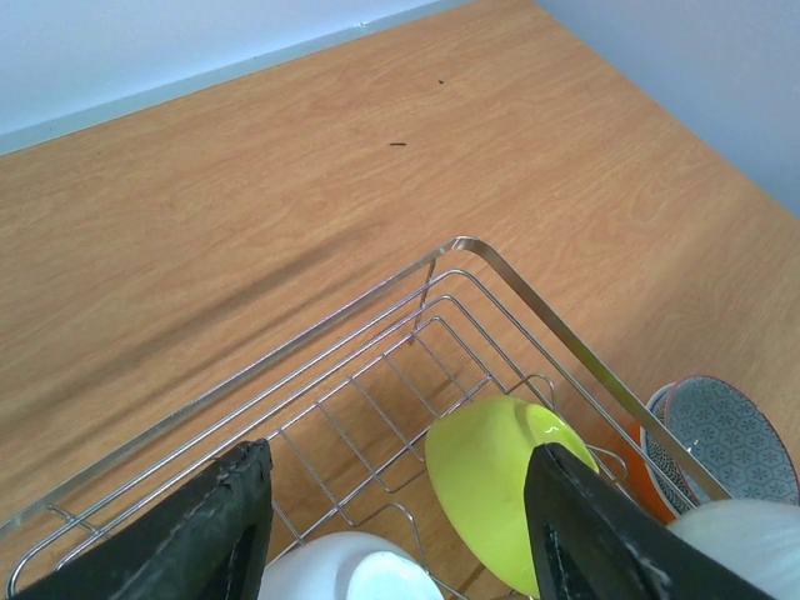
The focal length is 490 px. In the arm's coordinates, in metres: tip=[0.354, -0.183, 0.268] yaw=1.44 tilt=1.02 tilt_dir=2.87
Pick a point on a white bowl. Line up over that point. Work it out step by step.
White bowl: pixel (348, 565)
Going straight down, the gripper lands at: (320, 541)
Error right in the picture ≈ 0.012 m
Error up in the picture ≈ -0.010 m
Picture right, in the arm's axes = (cos(yaw), sin(yaw)) = (cos(1.44), sin(1.44)) = (0.130, 0.991)
Picture up, in the arm's axes = (-sin(yaw), cos(yaw)) = (-0.991, 0.130)
Move = error right × picture right + error up × picture up = 0.012 × (0.130, 0.991) + (-0.010) × (-0.991, 0.130) = (0.011, 0.011) m
Goal = tip + move = (0.354, -0.183) + (0.011, 0.011) = (0.365, -0.172) m
Length of the move = √(0.011² + 0.011²) = 0.016 m
Lined up before moving (within 0.02 m)? 0.016 < 0.02, so yes
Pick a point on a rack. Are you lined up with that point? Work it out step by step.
Rack: pixel (345, 399)
Going straight down, the gripper lands at: (320, 541)
Error right in the picture ≈ 0.018 m
Error up in the picture ≈ 0.104 m
Picture right, in the arm's axes = (cos(yaw), sin(yaw)) = (cos(1.44), sin(1.44)) = (0.130, 0.991)
Picture up, in the arm's axes = (-sin(yaw), cos(yaw)) = (-0.991, 0.130)
Move = error right × picture right + error up × picture up = 0.018 × (0.130, 0.991) + 0.104 × (-0.991, 0.130) = (-0.101, 0.031) m
Goal = tip + move = (0.354, -0.183) + (-0.101, 0.031) = (0.253, -0.152) m
Length of the move = √((-0.101)² + 0.031²) = 0.106 m
Lined up (within 0.02 m)? 0.106 ≥ 0.02, so no
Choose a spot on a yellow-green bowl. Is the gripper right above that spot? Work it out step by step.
Yellow-green bowl: pixel (479, 446)
Going straight down, the gripper lands at: (320, 541)
Error right in the picture ≈ 0.077 m
Error up in the picture ≈ 0.046 m
Picture right, in the arm's axes = (cos(yaw), sin(yaw)) = (cos(1.44), sin(1.44)) = (0.130, 0.991)
Picture up, in the arm's axes = (-sin(yaw), cos(yaw)) = (-0.991, 0.130)
Move = error right × picture right + error up × picture up = 0.077 × (0.130, 0.991) + 0.046 × (-0.991, 0.130) = (-0.036, 0.082) m
Goal = tip + move = (0.354, -0.183) + (-0.036, 0.082) = (0.318, -0.101) m
Length of the move = √((-0.036)² + 0.082²) = 0.090 m
Lined up (within 0.02 m)? 0.090 ≥ 0.02, so no
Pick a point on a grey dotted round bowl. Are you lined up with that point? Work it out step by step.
Grey dotted round bowl: pixel (706, 413)
Going straight down, the gripper lands at: (320, 541)
Error right in the picture ≈ 0.297 m
Error up in the picture ≈ 0.105 m
Picture right, in the arm's axes = (cos(yaw), sin(yaw)) = (cos(1.44), sin(1.44)) = (0.130, 0.991)
Picture up, in the arm's axes = (-sin(yaw), cos(yaw)) = (-0.991, 0.130)
Move = error right × picture right + error up × picture up = 0.297 × (0.130, 0.991) + 0.105 × (-0.991, 0.130) = (-0.065, 0.308) m
Goal = tip + move = (0.354, -0.183) + (-0.065, 0.308) = (0.289, 0.125) m
Length of the move = √((-0.065)² + 0.308²) = 0.315 m
Lined up (within 0.02 m)? 0.315 ≥ 0.02, so no
